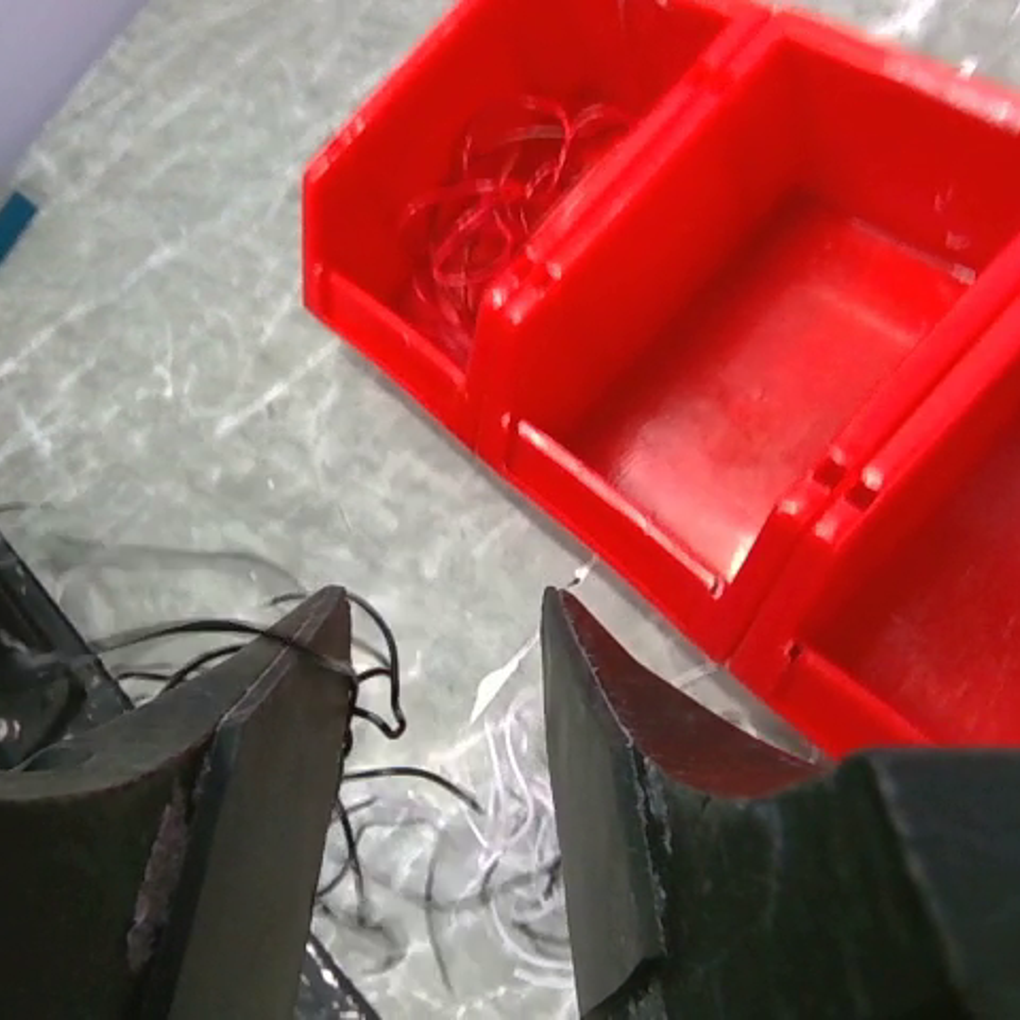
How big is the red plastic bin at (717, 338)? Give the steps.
True size ≈ 18.0 cm
Edges: (568, 525), (941, 67)
Size in pixels = √((941 − 568)² + (525 − 67)²) = 591 px
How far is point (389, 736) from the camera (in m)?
0.328
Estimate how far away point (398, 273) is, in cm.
38.8
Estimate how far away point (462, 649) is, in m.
0.329
